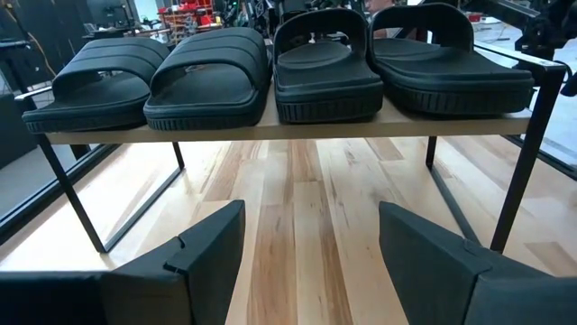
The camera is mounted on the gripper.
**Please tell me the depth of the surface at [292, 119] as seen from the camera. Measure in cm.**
20.7 cm

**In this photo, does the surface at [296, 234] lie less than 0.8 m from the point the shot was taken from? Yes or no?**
yes

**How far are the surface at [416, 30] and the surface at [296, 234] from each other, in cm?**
25.8 cm

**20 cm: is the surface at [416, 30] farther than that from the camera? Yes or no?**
yes

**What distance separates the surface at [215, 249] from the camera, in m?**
0.073 m

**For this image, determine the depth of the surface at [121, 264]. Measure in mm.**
313 mm

